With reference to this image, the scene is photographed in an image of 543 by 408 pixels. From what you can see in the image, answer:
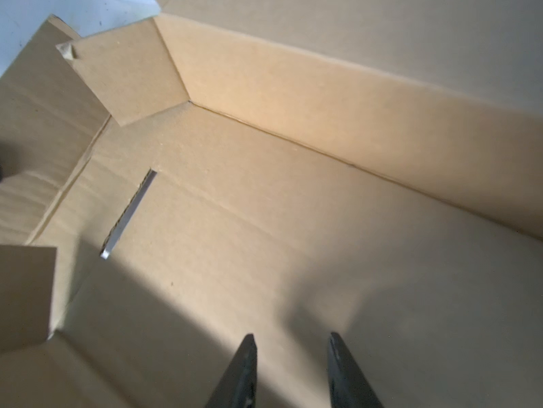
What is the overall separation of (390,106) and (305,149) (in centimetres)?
5.3

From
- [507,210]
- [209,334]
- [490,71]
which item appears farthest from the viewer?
[209,334]

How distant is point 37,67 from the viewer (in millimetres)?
150

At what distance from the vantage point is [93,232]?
15.8 cm

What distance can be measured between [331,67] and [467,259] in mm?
98

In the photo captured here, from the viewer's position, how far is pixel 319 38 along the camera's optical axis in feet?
0.30

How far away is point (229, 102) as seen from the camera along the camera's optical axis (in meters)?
0.14

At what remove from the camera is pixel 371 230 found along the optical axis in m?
0.11

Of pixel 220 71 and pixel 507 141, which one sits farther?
pixel 220 71

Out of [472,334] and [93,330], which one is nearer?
[472,334]

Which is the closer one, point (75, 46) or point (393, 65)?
point (393, 65)

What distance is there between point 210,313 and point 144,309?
1.63 inches

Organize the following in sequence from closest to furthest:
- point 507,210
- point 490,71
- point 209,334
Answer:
point 490,71 < point 507,210 < point 209,334

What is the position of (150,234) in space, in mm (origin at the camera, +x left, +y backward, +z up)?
(73, -147, -18)

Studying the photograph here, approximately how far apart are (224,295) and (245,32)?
116 mm

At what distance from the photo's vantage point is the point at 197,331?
122mm

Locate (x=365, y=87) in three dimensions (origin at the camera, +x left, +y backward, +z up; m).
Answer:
(-0.036, -0.086, 0.041)

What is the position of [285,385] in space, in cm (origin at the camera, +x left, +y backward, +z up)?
(-0.7, -10.3, -7.8)

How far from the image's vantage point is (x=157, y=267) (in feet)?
0.46

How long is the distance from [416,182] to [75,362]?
20.2 centimetres

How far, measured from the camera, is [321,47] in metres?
0.09

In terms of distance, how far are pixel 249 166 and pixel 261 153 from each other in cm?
1.0

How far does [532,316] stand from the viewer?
0.09 metres
